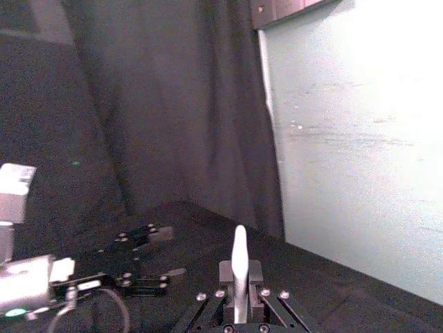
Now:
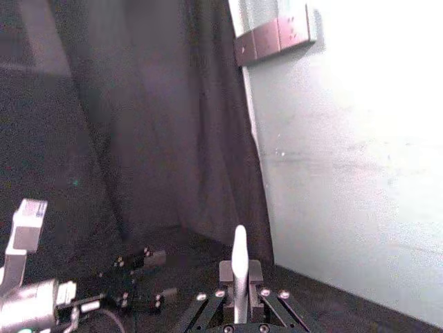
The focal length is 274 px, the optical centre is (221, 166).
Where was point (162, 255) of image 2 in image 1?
[168, 232]
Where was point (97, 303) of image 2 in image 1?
[96, 282]
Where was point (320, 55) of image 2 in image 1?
[348, 14]
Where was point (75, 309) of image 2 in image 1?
[72, 288]
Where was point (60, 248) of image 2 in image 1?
[64, 220]
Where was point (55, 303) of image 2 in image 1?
[49, 281]
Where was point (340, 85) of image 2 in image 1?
[371, 49]
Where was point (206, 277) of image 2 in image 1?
[215, 256]
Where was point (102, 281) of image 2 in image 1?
[102, 258]
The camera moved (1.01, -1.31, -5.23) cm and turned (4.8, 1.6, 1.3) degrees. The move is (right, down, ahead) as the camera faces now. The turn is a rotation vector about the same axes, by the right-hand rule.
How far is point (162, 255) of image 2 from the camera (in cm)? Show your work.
Match in image 1: (168, 232)
Lens distortion: small
Corrected for the turn = (168, 232) rotated by (-4.8, -1.6, -1.3) degrees = (160, 259)
Disparity in y = 259 - 255 = 4 px, too small to triangulate
Estimated depth ~ 44.2 cm
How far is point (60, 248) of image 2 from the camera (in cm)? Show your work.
Match in image 1: (64, 220)
Lens distortion: small
Corrected for the turn = (64, 220) rotated by (-4.8, -1.6, -1.3) degrees = (52, 249)
Disparity in x = 52 - 60 = -8 px, too small to triangulate
Estimated depth ~ 73.3 cm
